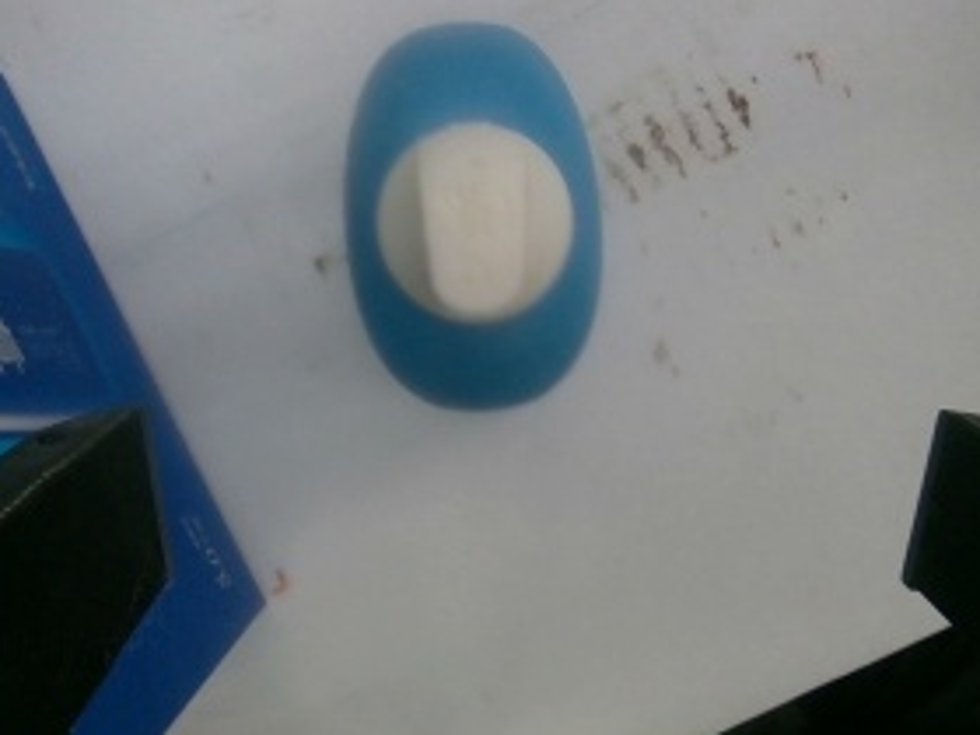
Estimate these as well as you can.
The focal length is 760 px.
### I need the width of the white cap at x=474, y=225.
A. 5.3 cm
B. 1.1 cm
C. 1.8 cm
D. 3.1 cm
D.

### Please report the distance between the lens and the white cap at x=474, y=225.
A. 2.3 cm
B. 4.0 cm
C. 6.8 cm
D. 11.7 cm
D.

